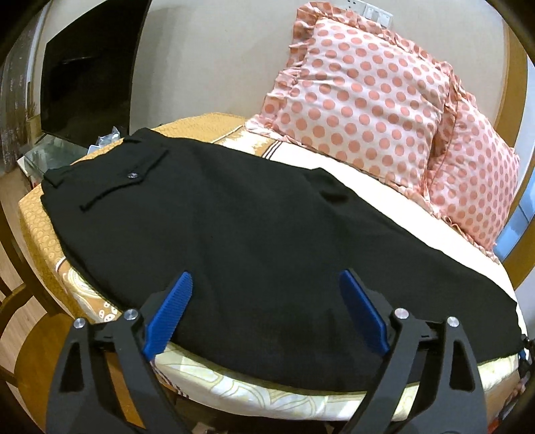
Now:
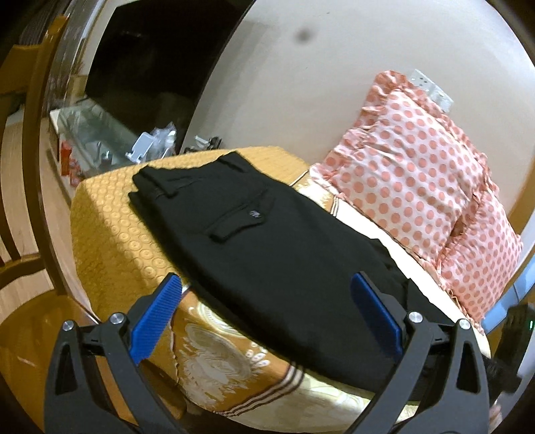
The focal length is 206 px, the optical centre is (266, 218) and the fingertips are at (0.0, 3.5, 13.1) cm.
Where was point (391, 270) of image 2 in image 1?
[346, 203]
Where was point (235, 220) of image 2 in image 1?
[105, 186]
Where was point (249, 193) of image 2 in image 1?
[141, 158]
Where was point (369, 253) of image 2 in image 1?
[304, 186]
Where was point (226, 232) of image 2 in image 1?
[90, 199]
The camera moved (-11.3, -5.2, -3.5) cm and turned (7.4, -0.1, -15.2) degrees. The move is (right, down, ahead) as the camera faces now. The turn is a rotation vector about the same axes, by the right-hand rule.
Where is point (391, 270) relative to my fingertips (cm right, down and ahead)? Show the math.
In image 1: (346, 203)
Lens distortion: too large to triangulate
Depth by eye ≈ 29.1 cm
Right of the camera ≈ 20.9 cm
Down from the camera ≈ 8.9 cm
From the fingertips = (right, down, depth) - fingertips = (20.9, 8.9, 29.1) - (0.0, 3.5, 13.1) = (20.9, 5.4, 16.0) cm
Between the fingers? no
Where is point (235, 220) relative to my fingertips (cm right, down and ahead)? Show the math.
In image 1: (105, 186)
Lens distortion: too large to triangulate
Depth by eye ≈ 18.6 cm
Right of the camera = (x - centre x) × depth / focal length = (235 - 266) × 18.6 / 206 = -2.8 cm
Down from the camera = (y - centre y) × depth / focal length = (220 - 218) × 18.6 / 206 = 0.2 cm
From the fingertips = (right, down, depth) - fingertips = (-2.8, 0.2, 18.6) - (0.0, 3.5, 13.1) = (-2.8, -3.3, 5.5) cm
Between the fingers? no
